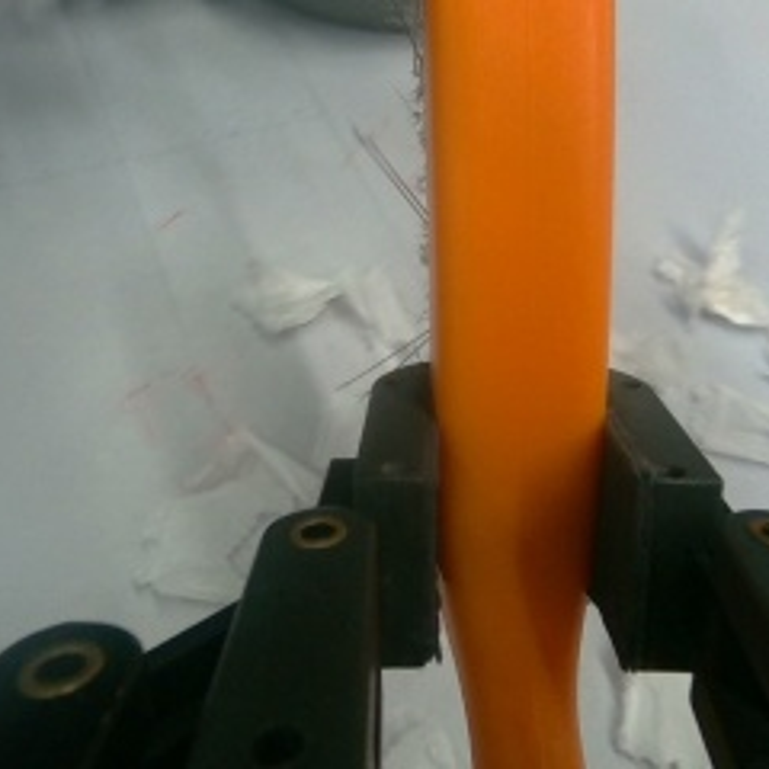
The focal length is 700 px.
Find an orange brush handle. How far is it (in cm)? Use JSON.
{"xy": [517, 56], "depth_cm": 7.6}
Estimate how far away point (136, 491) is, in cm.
22.1
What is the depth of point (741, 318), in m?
0.281
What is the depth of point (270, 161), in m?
0.303
